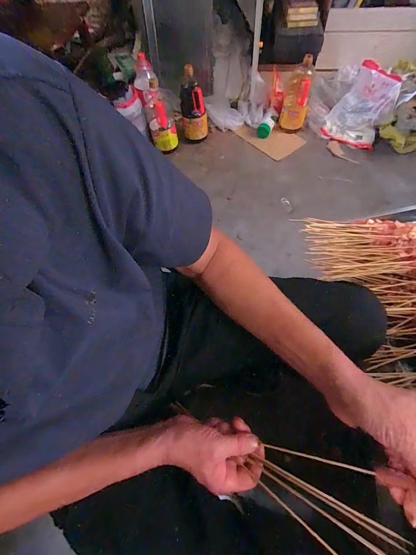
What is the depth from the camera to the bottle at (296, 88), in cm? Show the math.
Opposite edges: (306, 54), (289, 132)
Actual span across the line of sight: about 34.0 cm
Apparent span = sqrt((306 - 289)^2 + (132 - 54)^2) = 80 px
Focal length: about 270 px
Depth = focal length * actual span / apparent span = 270 * 34.0 / 80 = 114.8 cm
